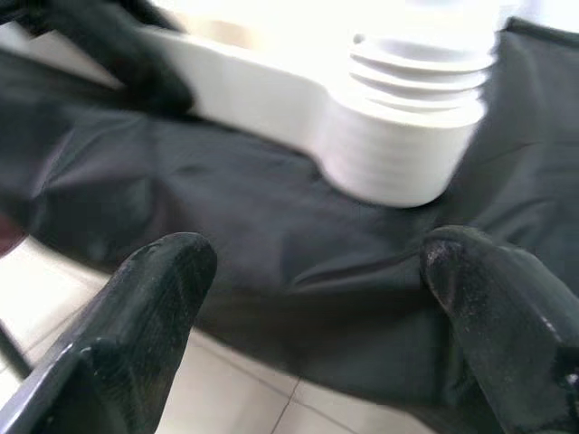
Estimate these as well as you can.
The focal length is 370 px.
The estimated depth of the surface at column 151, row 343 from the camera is 6.6 cm.
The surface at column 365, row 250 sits 12.2 cm from the camera.
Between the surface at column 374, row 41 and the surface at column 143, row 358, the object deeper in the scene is the surface at column 374, row 41.
